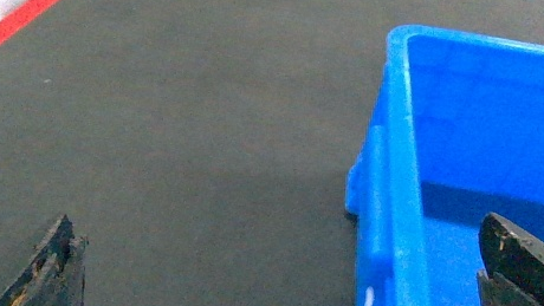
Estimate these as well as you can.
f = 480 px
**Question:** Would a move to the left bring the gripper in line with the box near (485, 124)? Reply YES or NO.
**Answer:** NO.

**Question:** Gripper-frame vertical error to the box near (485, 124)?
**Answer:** 13.4cm down.

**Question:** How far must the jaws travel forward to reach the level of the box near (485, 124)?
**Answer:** 27.4cm.

